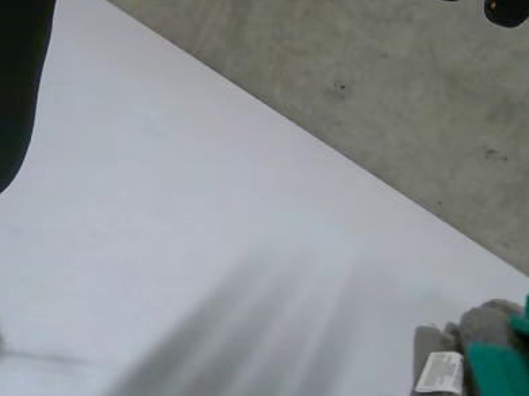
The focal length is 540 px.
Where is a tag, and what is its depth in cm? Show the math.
Pixel: (443, 370)
Edges: (422, 371), (462, 388)
Span in pixels = √((462 − 422)² + (388 − 371)²) = 43 px
True span ≈ 2.9 cm
Distance = focal length × true span ÷ span in pixels = 540 × 2.9 ÷ 43 = 36.4 cm
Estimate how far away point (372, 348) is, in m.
0.385
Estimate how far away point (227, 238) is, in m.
0.415
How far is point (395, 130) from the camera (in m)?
0.688
